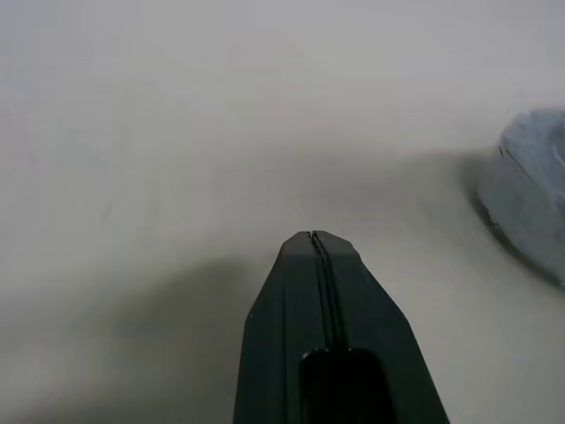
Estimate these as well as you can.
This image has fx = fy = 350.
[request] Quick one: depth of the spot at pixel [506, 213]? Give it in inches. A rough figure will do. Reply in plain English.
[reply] Estimated at 6 in.
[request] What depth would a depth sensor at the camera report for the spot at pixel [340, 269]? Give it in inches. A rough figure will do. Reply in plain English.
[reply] About 3 in.
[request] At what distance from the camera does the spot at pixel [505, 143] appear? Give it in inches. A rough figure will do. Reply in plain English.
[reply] 6 in, roughly.
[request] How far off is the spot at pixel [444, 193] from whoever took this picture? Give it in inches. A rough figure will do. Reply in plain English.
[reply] Maybe 6 in.
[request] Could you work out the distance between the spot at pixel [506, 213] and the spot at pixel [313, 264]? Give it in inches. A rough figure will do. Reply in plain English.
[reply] About 4 in, straight-line.
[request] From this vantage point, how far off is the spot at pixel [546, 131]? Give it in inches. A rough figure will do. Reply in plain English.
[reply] Looks like 6 in.
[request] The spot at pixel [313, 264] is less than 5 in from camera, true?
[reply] Yes
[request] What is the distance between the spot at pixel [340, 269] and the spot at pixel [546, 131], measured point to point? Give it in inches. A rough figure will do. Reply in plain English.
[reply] Just about 5 in.
